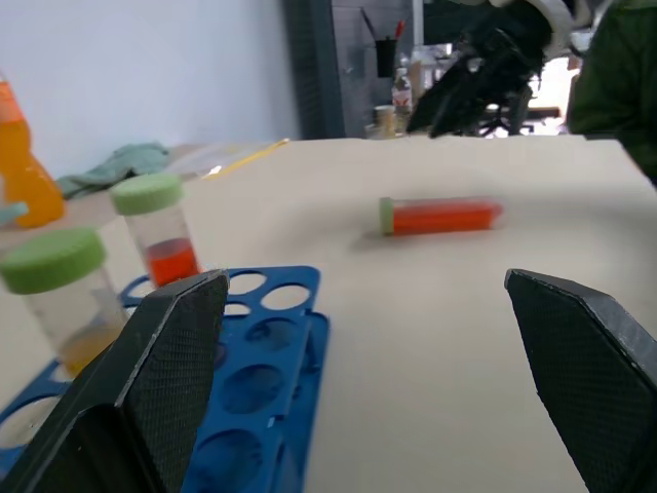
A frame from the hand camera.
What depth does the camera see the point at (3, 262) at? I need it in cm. Approximately 14.0 cm.
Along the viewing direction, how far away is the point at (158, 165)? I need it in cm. Approximately 75.6 cm.
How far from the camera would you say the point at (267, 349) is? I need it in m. Approximately 0.200 m.
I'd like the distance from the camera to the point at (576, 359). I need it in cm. Approximately 7.3 cm.
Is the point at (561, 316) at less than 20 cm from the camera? Yes.
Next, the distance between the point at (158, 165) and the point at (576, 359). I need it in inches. Approximately 31.3 in.
